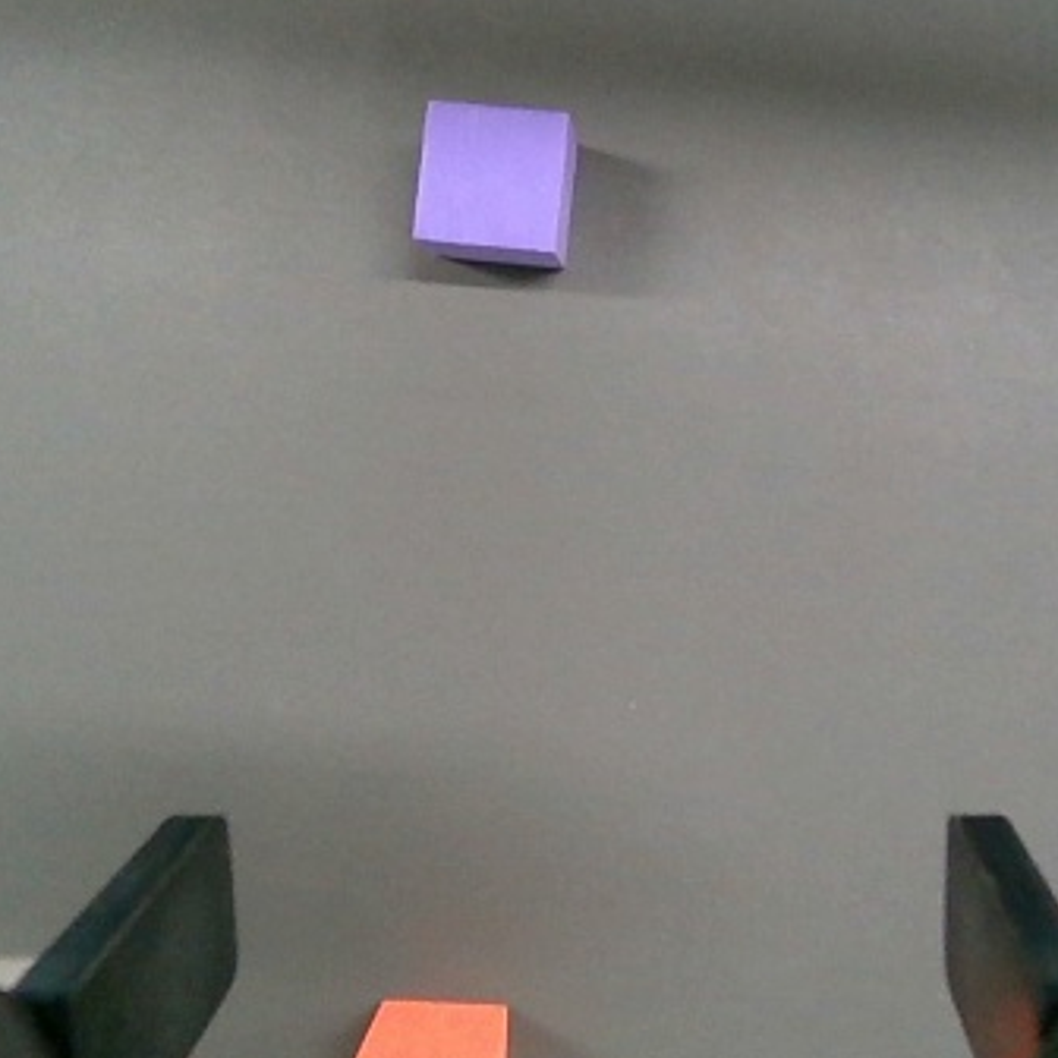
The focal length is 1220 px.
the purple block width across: 6.4 cm
